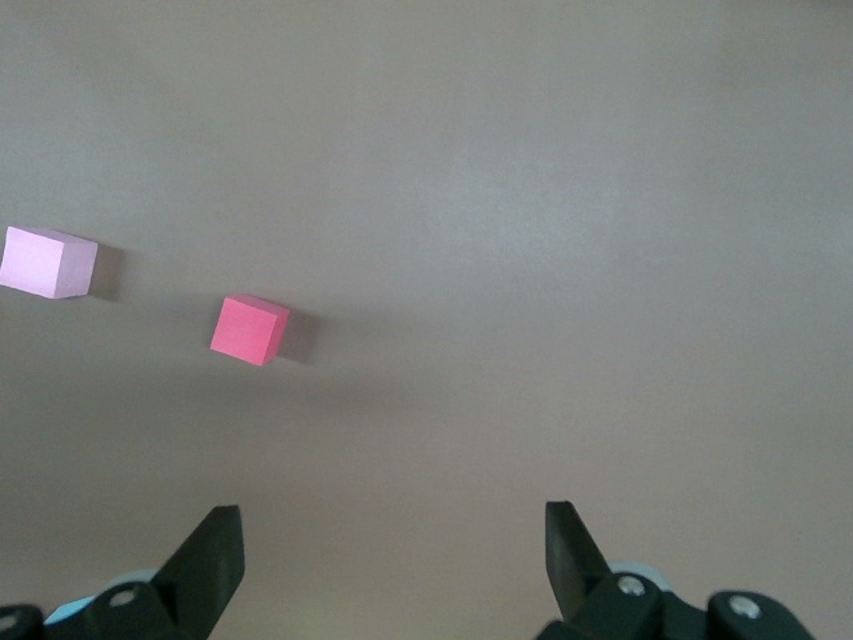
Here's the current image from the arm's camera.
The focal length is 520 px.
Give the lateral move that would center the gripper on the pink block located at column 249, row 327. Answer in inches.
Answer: left 7.2
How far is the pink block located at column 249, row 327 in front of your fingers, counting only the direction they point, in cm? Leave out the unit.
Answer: 40.5
